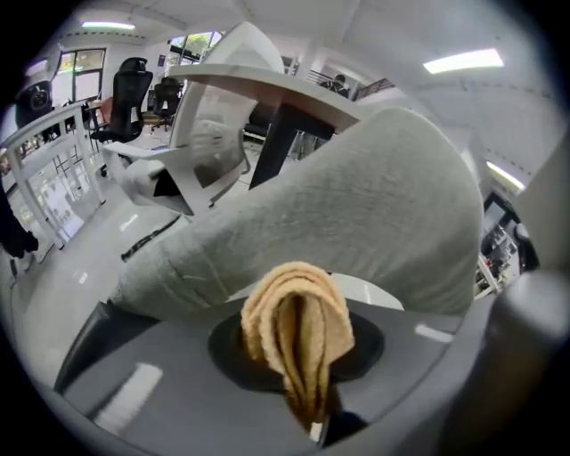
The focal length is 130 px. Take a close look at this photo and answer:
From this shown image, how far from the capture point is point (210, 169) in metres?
0.399

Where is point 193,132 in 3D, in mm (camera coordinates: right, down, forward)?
(-257, -258, 279)

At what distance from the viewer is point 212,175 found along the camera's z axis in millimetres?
406

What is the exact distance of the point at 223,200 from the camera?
1005mm

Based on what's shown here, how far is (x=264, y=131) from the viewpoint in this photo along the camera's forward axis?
5.238ft

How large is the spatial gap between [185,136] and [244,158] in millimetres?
385

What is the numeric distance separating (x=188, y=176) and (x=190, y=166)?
0.032 m

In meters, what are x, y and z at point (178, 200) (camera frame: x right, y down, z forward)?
(-0.355, -0.082, 0.364)

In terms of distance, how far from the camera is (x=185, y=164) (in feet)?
1.003

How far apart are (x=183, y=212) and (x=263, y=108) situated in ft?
6.708

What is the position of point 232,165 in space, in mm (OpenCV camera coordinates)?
(-232, -255, 511)

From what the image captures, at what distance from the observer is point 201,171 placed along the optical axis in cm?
36.5

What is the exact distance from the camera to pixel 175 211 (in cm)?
38.2

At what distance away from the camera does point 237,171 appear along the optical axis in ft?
1.759

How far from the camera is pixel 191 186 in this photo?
33.7cm
